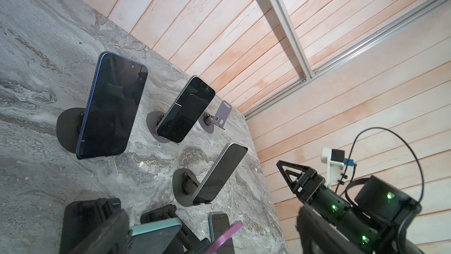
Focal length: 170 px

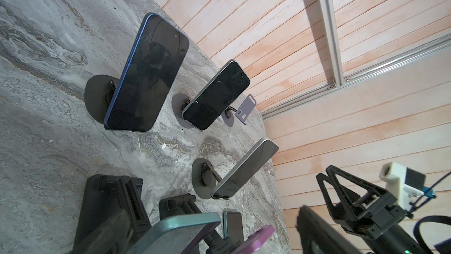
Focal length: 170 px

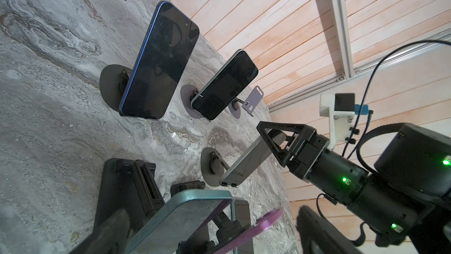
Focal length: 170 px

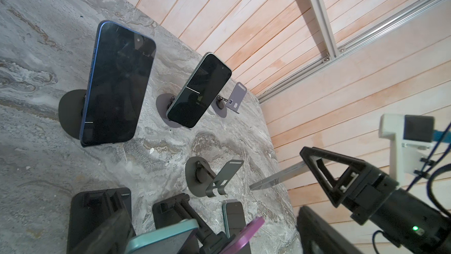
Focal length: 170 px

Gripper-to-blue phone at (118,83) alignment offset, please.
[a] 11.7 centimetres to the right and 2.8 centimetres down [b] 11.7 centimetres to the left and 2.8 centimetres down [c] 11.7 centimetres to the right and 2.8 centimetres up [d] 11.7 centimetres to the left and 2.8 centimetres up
d
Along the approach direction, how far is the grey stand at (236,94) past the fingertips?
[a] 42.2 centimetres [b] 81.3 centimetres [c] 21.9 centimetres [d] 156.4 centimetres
a
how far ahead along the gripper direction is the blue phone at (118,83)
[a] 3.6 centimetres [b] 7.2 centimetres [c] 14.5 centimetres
c
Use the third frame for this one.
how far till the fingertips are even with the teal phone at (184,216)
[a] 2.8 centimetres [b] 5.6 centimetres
a
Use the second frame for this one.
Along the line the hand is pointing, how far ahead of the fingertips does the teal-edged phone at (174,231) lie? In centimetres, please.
0.9 centimetres.
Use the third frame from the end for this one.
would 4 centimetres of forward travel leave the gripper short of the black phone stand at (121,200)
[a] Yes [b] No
a
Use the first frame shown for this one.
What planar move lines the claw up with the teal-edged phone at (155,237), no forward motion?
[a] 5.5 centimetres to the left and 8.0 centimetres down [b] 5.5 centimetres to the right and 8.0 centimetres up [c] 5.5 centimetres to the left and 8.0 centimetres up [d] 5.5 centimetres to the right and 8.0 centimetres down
a
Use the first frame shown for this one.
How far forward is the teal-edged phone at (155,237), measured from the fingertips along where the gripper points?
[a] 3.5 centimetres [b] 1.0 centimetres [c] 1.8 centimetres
a
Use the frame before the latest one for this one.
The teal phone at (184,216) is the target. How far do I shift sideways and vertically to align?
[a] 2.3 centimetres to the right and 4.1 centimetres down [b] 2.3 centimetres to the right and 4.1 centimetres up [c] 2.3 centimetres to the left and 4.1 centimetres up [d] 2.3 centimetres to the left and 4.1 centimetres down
d
